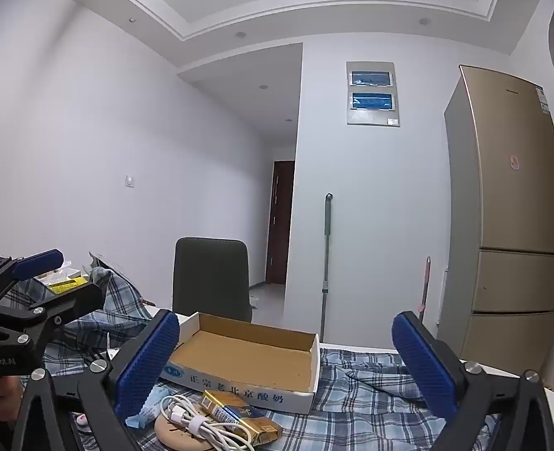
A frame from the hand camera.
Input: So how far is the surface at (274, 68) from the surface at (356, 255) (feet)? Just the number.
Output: 5.9
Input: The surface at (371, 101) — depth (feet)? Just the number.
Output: 4.5
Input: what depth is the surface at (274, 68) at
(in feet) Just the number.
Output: 6.7
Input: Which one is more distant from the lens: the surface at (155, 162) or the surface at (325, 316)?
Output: surface at (155, 162)
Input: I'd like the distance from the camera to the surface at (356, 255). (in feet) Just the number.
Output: 4.5
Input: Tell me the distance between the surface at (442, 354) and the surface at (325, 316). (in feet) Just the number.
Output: 4.7
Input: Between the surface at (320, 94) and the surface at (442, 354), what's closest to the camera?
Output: surface at (442, 354)
